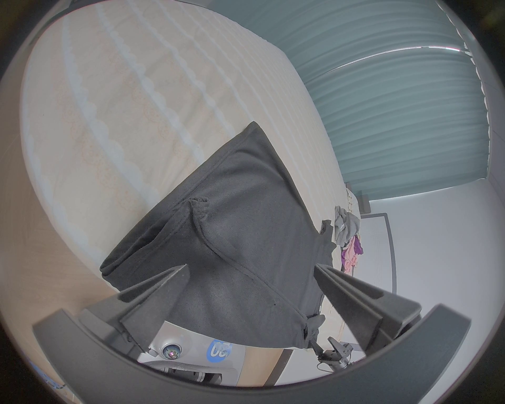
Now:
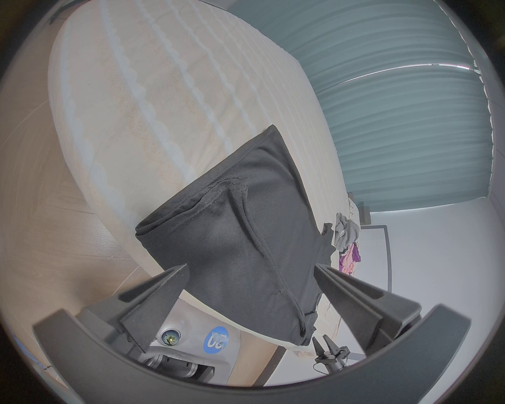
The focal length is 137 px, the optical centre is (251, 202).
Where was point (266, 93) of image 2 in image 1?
[245, 86]
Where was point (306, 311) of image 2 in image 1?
[308, 313]
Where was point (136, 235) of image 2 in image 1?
[103, 275]
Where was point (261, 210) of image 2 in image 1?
[245, 223]
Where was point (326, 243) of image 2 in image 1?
[325, 241]
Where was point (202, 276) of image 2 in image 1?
[182, 305]
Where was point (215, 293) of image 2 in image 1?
[199, 319]
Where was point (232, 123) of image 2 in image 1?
[202, 126]
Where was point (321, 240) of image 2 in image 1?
[320, 239]
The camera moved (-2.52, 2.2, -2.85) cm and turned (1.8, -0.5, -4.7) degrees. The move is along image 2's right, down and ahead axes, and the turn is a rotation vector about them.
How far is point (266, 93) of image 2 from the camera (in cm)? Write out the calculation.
Same point in image 1: (245, 86)
Lens distortion: too large to triangulate
Estimated depth ~ 27.5 cm
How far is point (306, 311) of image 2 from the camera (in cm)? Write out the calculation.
Same point in image 1: (308, 313)
Lens distortion: too large to triangulate
Estimated depth ~ 33.2 cm
